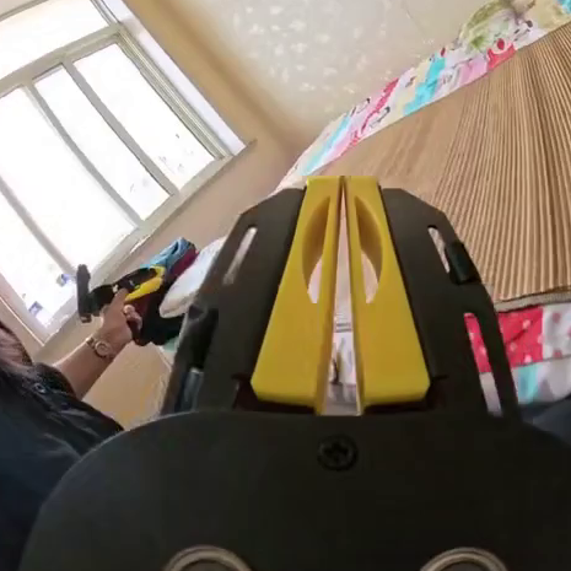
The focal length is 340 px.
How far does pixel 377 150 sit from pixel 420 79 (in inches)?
25.60

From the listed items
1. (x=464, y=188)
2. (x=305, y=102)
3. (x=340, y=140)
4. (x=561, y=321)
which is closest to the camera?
(x=561, y=321)

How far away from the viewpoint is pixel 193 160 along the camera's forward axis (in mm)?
2523

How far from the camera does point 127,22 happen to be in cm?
214.1

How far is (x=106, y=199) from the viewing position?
7.220 ft

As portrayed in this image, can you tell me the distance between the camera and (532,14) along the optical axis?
0.77 m

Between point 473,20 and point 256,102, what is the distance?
1813 mm

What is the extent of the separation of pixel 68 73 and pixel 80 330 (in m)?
1.87

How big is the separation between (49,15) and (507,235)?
11.388 ft

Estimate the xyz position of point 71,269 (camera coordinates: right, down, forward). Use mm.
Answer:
(-1380, -28, 2041)

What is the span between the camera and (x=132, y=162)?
229.2 centimetres

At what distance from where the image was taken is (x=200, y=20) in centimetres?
210.0

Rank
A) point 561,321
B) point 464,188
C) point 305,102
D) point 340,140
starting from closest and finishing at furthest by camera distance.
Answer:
point 561,321, point 464,188, point 340,140, point 305,102

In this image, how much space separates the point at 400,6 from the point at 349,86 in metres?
0.65

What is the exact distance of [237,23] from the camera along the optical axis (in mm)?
1979

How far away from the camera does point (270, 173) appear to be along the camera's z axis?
255.4 centimetres

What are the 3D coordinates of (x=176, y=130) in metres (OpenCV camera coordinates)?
(-0.900, -1.166, 2.468)

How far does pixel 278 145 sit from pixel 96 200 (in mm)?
1442

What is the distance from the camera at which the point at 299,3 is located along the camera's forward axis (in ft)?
5.38

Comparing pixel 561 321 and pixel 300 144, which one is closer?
pixel 561 321

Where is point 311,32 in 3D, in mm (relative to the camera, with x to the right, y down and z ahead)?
(127, -1576, 1766)

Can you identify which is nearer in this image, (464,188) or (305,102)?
(464,188)
